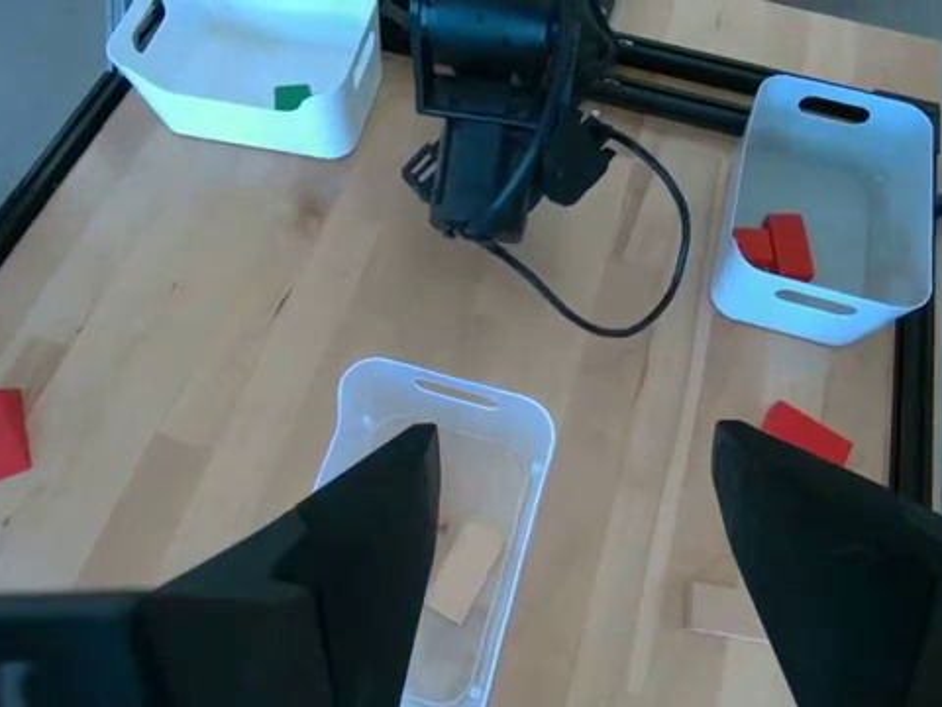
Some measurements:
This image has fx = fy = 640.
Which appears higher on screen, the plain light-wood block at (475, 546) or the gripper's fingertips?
the gripper's fingertips
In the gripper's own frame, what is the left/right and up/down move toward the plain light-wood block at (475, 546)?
left: 3.9 cm, down: 21.5 cm
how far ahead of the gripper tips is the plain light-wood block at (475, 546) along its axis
around 25.4 cm
